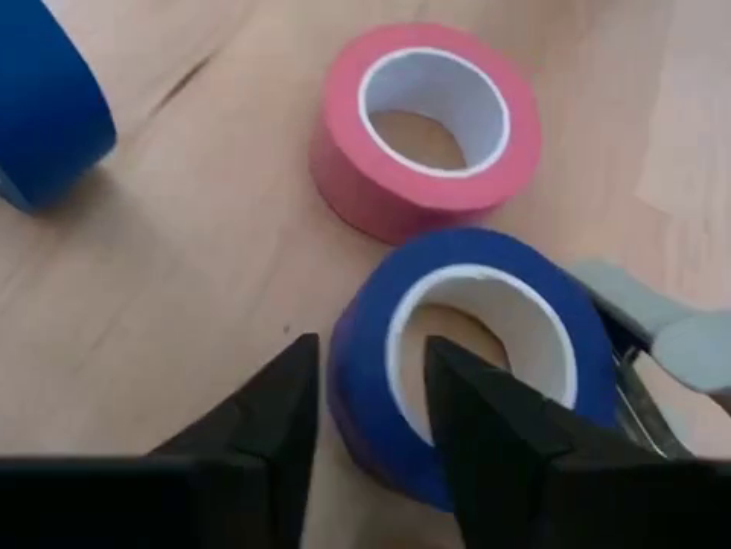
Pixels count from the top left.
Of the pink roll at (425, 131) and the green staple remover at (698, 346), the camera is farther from the pink roll.
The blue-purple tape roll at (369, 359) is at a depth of ten centimetres.
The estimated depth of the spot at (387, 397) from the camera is ten centimetres.
